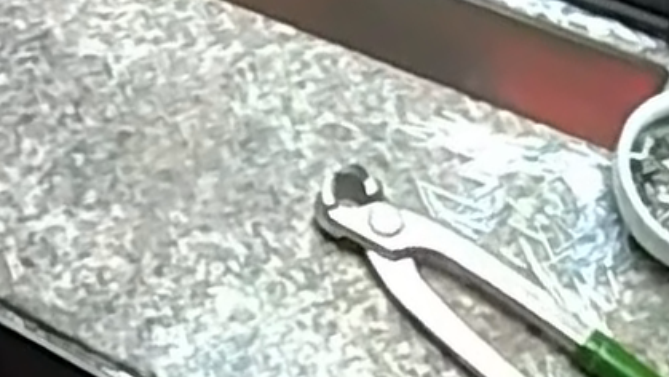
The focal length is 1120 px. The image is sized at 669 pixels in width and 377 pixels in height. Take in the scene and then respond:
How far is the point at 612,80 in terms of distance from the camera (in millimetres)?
436

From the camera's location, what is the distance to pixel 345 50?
1.493ft

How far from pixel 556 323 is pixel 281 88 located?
0.140m

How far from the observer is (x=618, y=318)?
411mm

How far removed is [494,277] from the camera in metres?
0.398

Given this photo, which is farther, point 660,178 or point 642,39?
point 642,39

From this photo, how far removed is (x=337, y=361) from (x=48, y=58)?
0.167m

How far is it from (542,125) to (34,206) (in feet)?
0.651

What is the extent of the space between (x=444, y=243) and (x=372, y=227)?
26mm

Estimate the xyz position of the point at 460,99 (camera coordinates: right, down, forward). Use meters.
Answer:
(0.050, -0.036, 0.449)

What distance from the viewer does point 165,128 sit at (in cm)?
42.7

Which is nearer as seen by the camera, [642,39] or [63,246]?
[63,246]

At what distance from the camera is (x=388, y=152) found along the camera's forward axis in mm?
433

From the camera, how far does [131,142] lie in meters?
0.423

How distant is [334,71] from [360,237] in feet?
0.270

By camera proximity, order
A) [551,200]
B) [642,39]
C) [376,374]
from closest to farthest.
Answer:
[376,374] < [551,200] < [642,39]

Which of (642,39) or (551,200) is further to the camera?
(642,39)

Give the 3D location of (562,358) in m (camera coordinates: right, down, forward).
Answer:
(0.079, 0.059, 0.396)

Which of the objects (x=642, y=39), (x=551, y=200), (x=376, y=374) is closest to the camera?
(x=376, y=374)

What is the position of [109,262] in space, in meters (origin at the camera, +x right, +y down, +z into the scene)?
(-0.080, 0.026, 0.397)

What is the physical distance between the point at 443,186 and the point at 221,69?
3.93 inches

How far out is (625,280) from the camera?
41.6 cm

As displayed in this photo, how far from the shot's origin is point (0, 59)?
436mm
